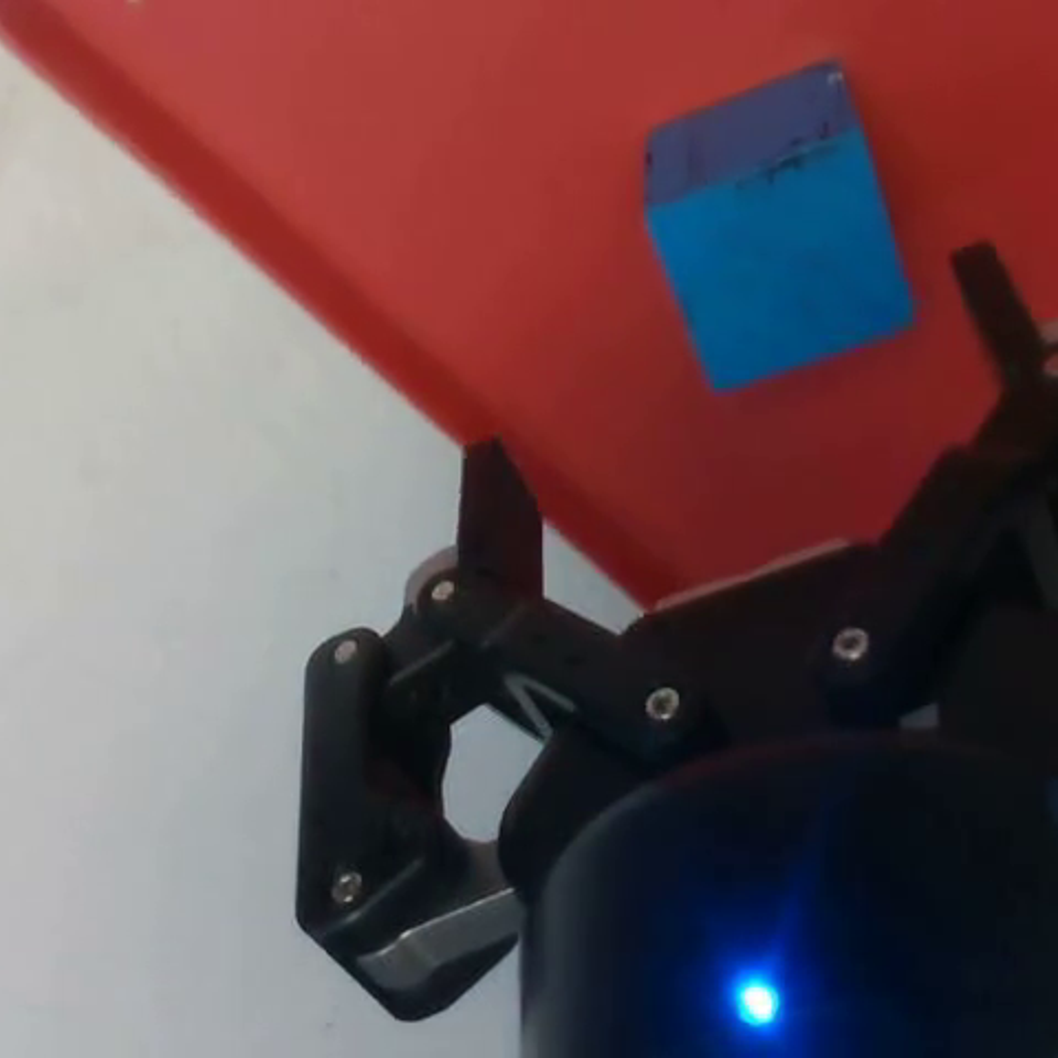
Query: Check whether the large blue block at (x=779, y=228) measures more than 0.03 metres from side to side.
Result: yes
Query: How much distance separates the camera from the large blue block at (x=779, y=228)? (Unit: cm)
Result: ~29.7 centimetres
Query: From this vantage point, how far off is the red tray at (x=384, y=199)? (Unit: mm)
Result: ~353 millimetres
